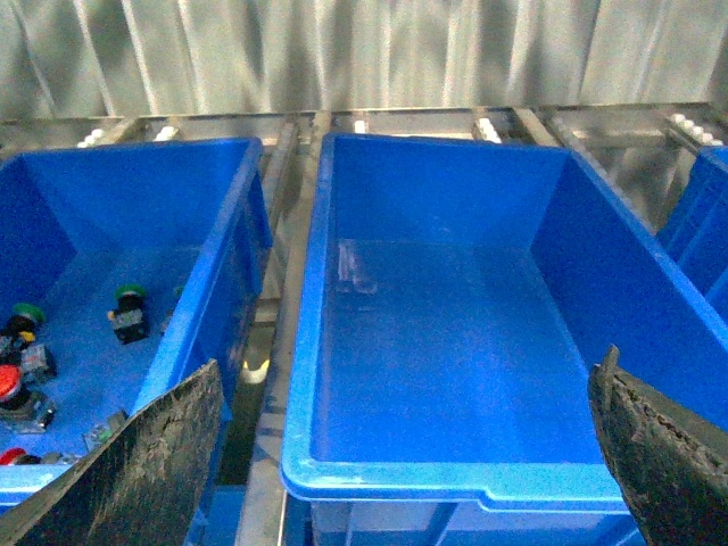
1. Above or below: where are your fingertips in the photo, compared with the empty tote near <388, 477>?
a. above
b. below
a.
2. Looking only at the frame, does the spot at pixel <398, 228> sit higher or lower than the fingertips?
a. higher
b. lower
a.
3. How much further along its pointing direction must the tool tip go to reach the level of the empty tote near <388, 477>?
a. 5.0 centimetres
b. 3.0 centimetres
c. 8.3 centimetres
c.
